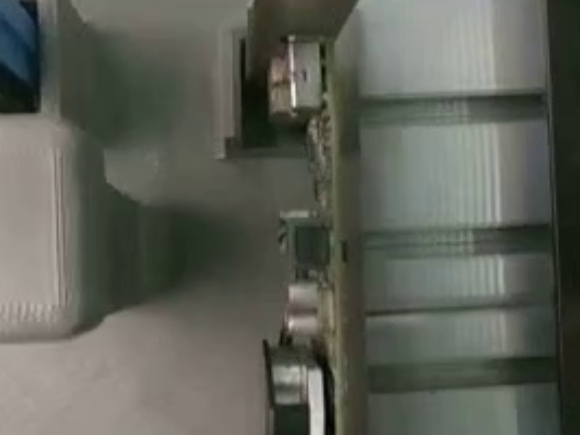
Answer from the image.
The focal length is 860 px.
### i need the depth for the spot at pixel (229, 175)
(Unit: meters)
Approx. 0.253 m.

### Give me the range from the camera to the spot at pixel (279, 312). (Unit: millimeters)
Approx. 252 mm.

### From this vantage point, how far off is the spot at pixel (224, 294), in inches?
Approx. 9.9 in.

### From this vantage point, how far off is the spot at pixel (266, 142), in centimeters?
Approx. 23.9 cm.

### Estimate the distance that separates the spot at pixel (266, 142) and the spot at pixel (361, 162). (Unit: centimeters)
Approx. 3.5 cm.

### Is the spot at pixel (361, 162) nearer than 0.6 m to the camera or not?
Yes.

